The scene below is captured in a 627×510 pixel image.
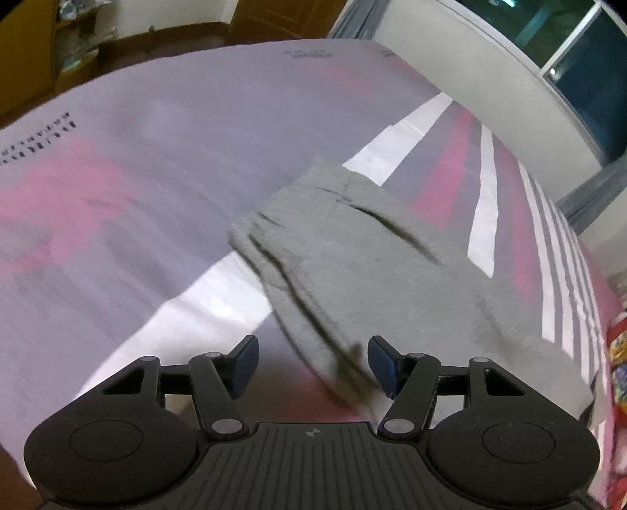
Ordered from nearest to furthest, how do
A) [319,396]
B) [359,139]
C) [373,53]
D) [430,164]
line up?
1. [319,396]
2. [359,139]
3. [430,164]
4. [373,53]

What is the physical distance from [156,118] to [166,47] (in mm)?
1849

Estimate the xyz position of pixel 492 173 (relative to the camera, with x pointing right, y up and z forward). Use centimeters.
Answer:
(44.4, 23.8, 60.2)

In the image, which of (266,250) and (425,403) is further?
(266,250)

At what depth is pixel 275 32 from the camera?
1.56m

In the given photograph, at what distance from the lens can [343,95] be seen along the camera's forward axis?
17.16 inches

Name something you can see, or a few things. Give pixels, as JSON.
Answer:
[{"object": "dark window", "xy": [580, 51]}]

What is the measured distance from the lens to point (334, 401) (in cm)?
18.0

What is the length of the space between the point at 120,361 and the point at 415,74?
1187mm

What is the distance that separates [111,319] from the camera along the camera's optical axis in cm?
14.2

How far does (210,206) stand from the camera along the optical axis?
21.8cm

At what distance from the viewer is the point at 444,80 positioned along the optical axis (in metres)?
1.39

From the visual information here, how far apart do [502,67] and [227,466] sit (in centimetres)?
201.8

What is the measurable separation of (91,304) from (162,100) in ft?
0.80

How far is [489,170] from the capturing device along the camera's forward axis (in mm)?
605

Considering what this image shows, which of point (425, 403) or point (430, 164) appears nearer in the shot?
point (425, 403)

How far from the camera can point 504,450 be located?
0.142 ft

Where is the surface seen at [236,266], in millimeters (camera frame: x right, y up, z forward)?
(-56, 2, 202)
